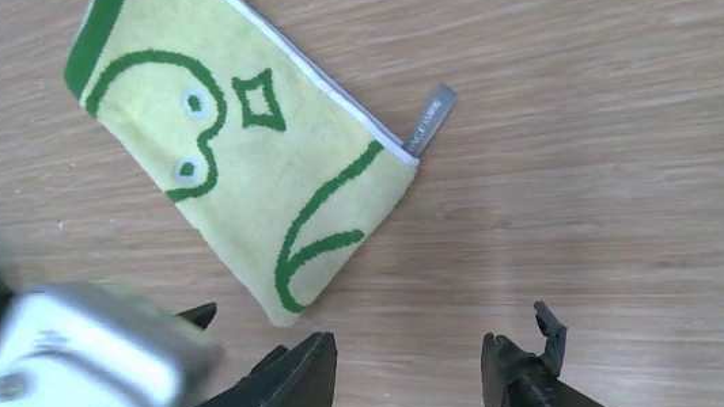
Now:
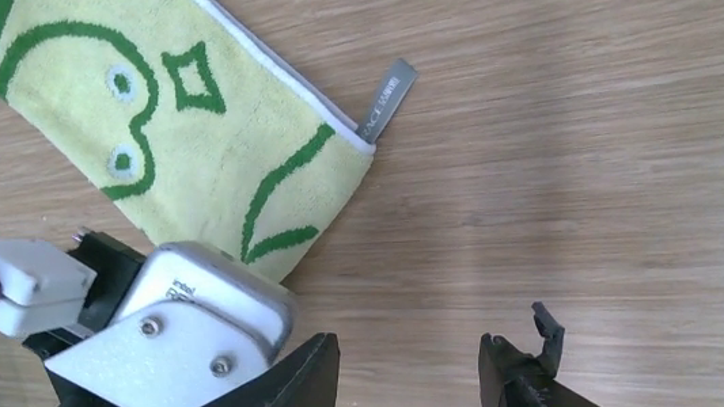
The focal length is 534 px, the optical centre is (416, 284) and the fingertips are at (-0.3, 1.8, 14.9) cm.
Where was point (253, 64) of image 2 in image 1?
[312, 89]
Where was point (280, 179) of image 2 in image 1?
[333, 190]
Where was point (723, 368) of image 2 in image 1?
out of view
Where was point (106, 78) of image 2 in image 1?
[181, 98]
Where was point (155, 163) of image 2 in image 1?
[218, 172]
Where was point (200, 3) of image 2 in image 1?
[268, 35]
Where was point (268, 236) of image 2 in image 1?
[317, 239]
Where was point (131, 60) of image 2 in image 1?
[204, 83]
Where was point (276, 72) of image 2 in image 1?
[332, 96]
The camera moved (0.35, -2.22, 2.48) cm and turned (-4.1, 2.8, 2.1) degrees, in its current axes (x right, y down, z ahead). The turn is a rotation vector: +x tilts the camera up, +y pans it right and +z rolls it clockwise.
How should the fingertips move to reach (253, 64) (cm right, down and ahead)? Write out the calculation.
Same point in image 1: (312, 89)
Lens distortion: small
Without the rotation = (312, 89) rotated by (4.1, -2.8, -2.1) degrees = (273, 47)
Parallax in x = 273 - 253 = 20 px
Pixels from centre = 273 - 416 = -143 px
Depth = (focal length * move right - pixels from centre * move ahead) / parallax = (534 * 0.35 - (-143) * 2.48) / 20 = (186.9 - (-354.64)) / 20 = 541.54 / 20 = 27.1 cm
Right of the camera: about -8.4 cm
Down from the camera: about -11.3 cm
Offset = (right, down, depth) - fingertips = (-8.4, -11.3, 27.1) - (-0.3, 1.8, 14.9) = (-8.1, -13.1, 12.2) cm
Is that point where the fingertips would close? no
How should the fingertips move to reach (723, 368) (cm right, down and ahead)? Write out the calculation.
Same point in image 1: out of view, so can't triangulate
Estimated depth: about 22.0 cm
Right of the camera: about 12.8 cm
Down from the camera: about 3.5 cm
Offset = (right, down, depth) - fingertips = (12.8, 3.5, 22.0) - (-0.3, 1.8, 14.9) = (13.1, 1.7, 7.1) cm
Is that point where the fingertips would close? no
